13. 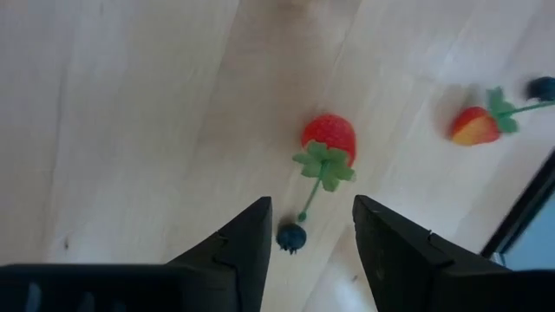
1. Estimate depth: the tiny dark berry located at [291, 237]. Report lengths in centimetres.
15.3
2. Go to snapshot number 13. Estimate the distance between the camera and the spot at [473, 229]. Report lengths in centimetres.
21.0
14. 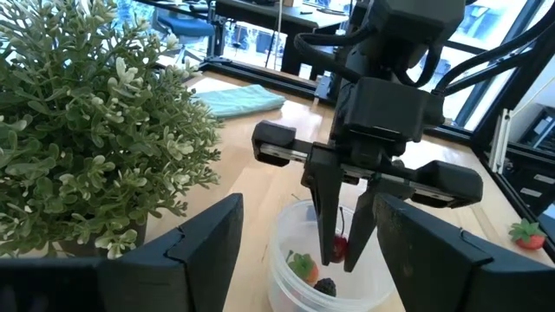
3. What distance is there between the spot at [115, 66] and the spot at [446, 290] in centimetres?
20.1
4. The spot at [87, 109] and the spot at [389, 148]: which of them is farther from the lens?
spot at [389, 148]
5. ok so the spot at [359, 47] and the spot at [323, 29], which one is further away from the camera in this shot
spot at [323, 29]
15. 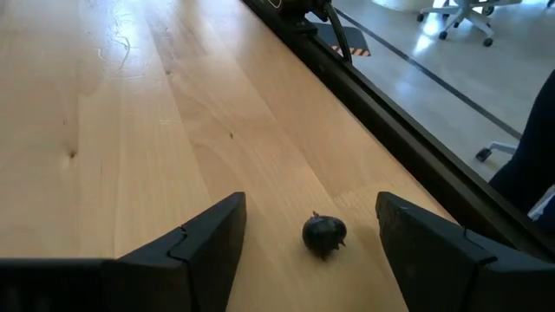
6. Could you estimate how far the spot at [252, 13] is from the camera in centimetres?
24.6
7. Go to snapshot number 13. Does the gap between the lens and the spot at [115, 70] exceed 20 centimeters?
no
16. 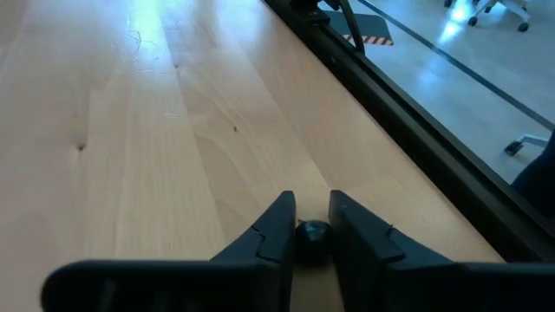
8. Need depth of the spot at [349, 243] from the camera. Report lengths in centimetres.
7.0
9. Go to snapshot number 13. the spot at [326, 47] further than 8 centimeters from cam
yes
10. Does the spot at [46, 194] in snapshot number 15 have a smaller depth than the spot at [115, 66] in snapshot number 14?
yes
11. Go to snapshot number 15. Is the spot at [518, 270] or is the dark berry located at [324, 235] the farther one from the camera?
dark berry located at [324, 235]
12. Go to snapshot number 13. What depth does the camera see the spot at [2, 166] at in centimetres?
10.2
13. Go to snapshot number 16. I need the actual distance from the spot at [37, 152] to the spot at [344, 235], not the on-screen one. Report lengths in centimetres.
11.3
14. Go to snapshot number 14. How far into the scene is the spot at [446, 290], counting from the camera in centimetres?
6.4
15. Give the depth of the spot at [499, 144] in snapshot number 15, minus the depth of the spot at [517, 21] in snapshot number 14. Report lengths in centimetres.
-152.8
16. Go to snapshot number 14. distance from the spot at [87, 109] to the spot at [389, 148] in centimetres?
20.8
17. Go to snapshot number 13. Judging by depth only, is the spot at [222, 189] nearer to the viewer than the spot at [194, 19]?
no
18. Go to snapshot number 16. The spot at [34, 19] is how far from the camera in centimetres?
15.8
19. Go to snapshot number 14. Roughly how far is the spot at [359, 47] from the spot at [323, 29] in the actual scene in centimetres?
88.6
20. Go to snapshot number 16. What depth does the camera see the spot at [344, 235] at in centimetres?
7.3
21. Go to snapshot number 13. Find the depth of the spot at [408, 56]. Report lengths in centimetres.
13.1
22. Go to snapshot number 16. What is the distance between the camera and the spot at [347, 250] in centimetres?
7.2
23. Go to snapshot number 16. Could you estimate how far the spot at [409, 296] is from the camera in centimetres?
4.3
